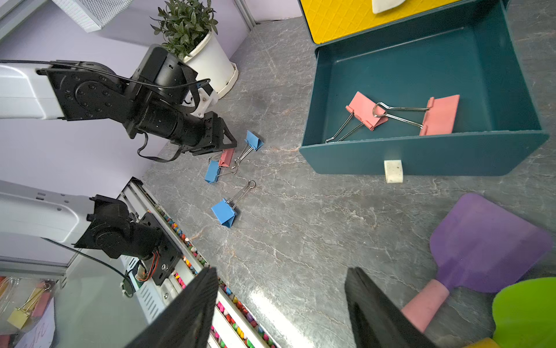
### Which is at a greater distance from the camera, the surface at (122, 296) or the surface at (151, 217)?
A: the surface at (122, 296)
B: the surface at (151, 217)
B

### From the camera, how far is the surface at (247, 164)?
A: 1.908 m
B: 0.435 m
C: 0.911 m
B

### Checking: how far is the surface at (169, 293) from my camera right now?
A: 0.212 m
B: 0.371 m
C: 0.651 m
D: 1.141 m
B

